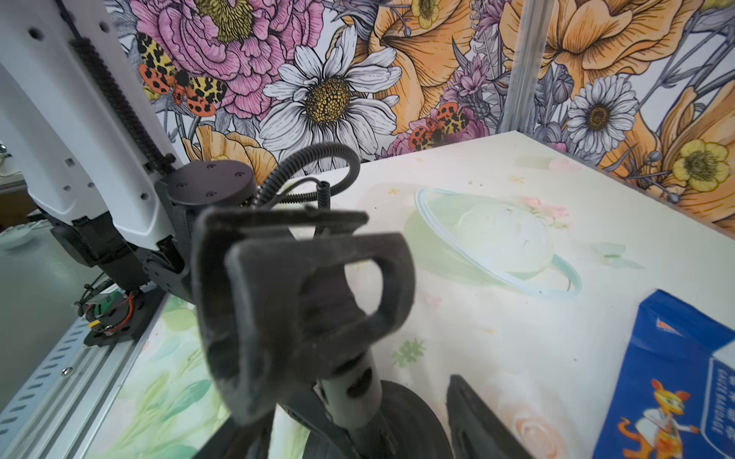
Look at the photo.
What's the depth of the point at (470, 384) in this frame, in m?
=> 0.224 metres
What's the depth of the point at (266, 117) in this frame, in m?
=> 0.560 metres
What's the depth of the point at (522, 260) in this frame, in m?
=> 0.320 metres
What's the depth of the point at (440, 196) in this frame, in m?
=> 0.455 metres
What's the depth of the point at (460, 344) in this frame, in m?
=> 0.252 metres
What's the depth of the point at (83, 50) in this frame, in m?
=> 0.157 metres
